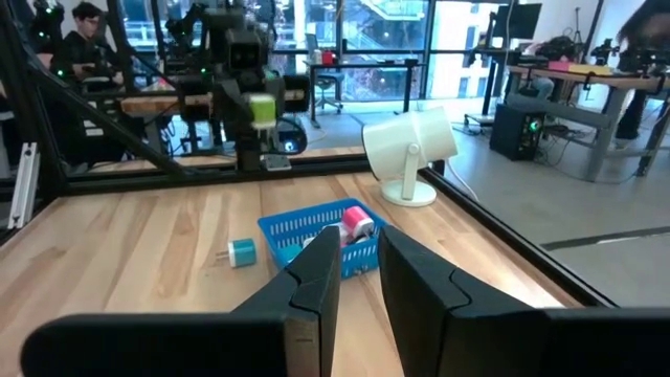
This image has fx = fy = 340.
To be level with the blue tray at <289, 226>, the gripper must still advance 32.1 cm.
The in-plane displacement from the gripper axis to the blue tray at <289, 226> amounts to 7.1 cm left and 16.1 cm down.
